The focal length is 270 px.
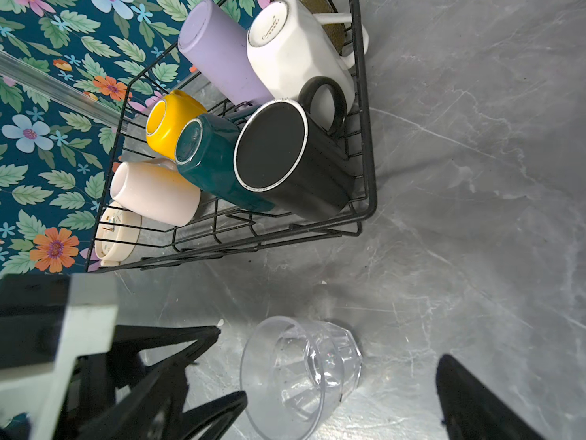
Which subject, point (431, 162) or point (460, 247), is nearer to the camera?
point (460, 247)

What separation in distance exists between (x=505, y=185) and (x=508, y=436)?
218mm

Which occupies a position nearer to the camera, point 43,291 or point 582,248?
point 43,291

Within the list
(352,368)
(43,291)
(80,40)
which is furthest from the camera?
(80,40)

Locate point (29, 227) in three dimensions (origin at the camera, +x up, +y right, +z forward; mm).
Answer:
(-16, -627, 674)

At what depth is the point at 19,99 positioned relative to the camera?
697 mm

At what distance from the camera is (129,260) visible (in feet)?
1.98

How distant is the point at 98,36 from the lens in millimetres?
608

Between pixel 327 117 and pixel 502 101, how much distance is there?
162 mm

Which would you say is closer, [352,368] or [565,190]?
[565,190]

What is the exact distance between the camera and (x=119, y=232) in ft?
1.91

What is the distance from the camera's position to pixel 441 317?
8.83 inches

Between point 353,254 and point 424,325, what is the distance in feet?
0.30

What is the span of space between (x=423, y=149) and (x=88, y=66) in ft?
2.68

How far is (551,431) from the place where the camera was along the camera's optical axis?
0.17 meters

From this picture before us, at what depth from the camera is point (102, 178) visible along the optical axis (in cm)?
80.9

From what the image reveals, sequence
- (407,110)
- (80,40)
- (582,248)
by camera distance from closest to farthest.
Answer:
(582,248) < (407,110) < (80,40)

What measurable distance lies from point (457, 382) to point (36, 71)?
100.9 cm

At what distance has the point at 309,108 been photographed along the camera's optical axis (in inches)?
9.16

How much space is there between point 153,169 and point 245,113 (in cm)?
19.0

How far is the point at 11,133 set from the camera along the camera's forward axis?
2.223 ft

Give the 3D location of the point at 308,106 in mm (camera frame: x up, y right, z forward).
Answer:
(94, 15, 231)

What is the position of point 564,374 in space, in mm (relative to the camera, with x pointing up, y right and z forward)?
(-100, 186, 173)
